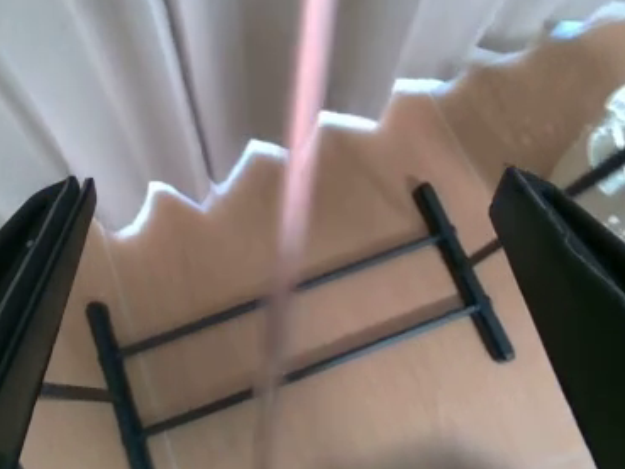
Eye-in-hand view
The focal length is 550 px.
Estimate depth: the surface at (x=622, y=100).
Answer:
Approximately 1101 millimeters.
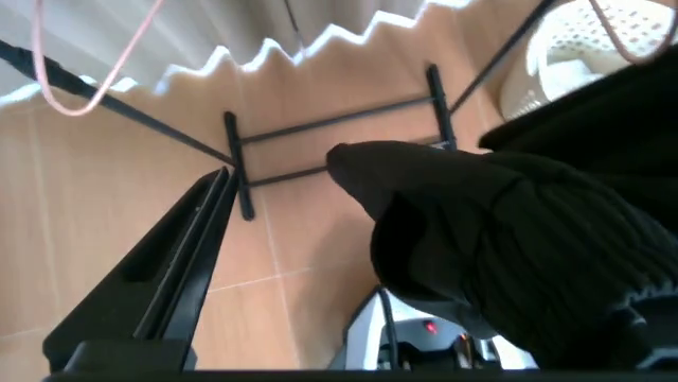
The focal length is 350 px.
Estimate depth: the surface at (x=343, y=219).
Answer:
Approximately 1229 millimeters.
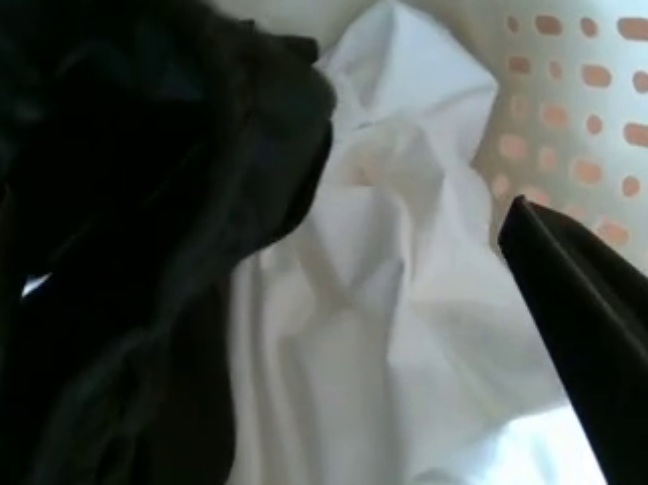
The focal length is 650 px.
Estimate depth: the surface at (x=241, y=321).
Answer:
Approximately 323 millimeters.
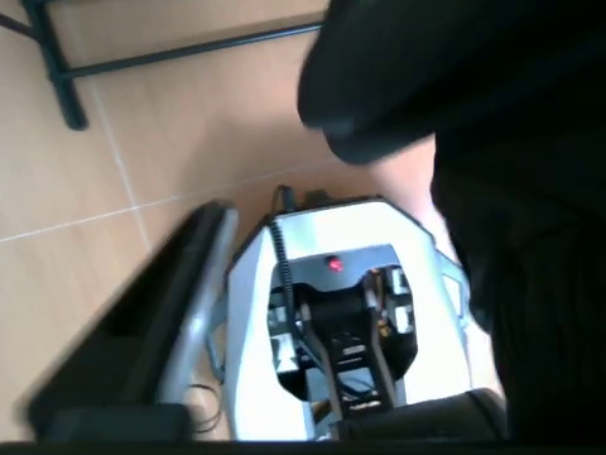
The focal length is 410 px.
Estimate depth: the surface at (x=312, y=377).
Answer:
Approximately 983 millimeters.
